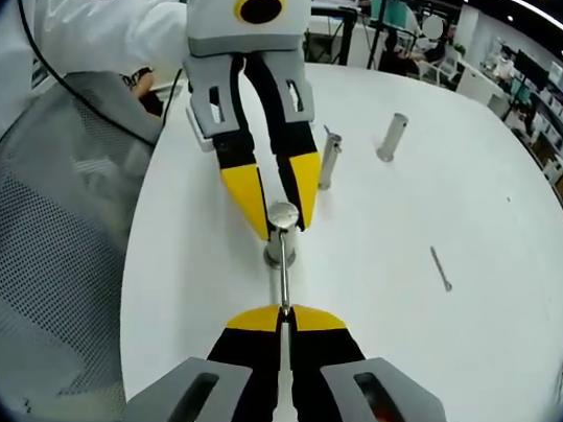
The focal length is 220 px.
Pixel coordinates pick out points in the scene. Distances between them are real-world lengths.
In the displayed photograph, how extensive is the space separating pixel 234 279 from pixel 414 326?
161mm

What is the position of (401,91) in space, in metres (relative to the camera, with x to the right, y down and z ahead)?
(0.300, -0.294, 0.434)

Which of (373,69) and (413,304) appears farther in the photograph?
(373,69)

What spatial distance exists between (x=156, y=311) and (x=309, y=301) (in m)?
0.12

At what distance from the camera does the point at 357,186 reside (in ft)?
0.77

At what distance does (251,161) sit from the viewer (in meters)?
0.12

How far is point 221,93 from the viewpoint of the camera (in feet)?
0.39

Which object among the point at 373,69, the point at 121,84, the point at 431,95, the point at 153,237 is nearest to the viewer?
the point at 153,237

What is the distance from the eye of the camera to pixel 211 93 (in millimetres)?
118

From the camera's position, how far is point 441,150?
11.76 inches

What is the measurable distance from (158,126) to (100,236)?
187 mm

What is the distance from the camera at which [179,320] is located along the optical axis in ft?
0.48

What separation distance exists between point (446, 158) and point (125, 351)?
0.48 m

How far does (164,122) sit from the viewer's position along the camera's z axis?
0.30m

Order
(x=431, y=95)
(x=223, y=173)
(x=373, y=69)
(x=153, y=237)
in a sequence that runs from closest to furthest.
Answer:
(x=223, y=173)
(x=153, y=237)
(x=431, y=95)
(x=373, y=69)

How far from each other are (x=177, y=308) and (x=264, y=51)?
203mm

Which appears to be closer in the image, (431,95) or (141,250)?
(141,250)

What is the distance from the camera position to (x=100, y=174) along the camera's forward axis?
0.20 m

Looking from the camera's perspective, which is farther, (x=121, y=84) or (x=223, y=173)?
(x=121, y=84)

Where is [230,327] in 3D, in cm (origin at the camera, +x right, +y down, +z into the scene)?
(-2.0, 4.7, 8.0)

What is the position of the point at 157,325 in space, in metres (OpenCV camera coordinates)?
(-0.098, 0.092, 0.140)

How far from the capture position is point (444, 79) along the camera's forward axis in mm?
2067

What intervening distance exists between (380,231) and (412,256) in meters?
0.04
